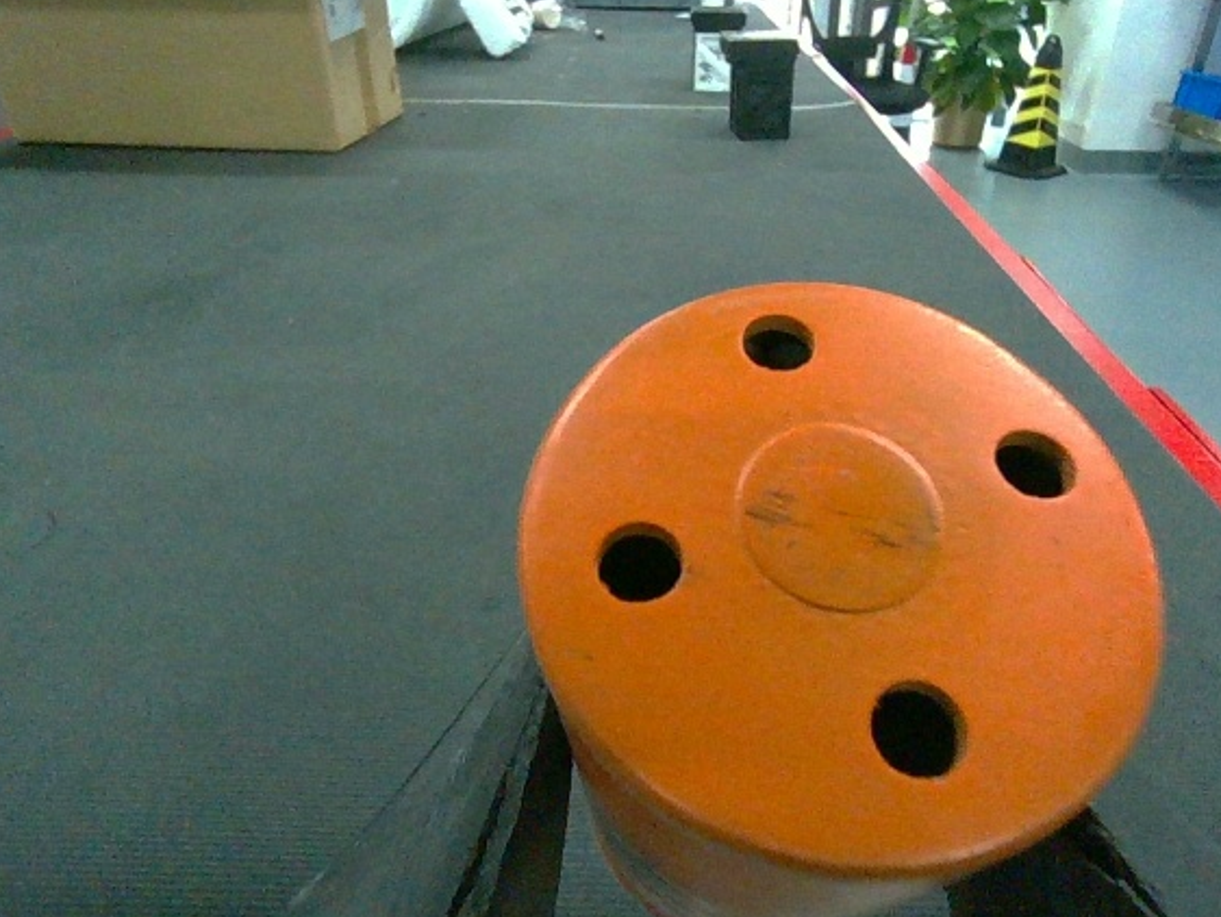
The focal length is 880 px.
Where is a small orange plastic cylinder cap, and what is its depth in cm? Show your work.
Position in the image: (839, 563)
Opposite edges: (737, 292), (941, 881)
Apparent span = sqrt((941 - 737)^2 + (881 - 292)^2) = 623 px
Actual span ≈ 4.7 cm
Depth = focal length * actual span / apparent span = 880 * 4.7 / 623 = 6.6 cm
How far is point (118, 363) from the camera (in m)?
0.630
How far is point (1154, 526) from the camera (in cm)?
47.9
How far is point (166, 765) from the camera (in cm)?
33.9
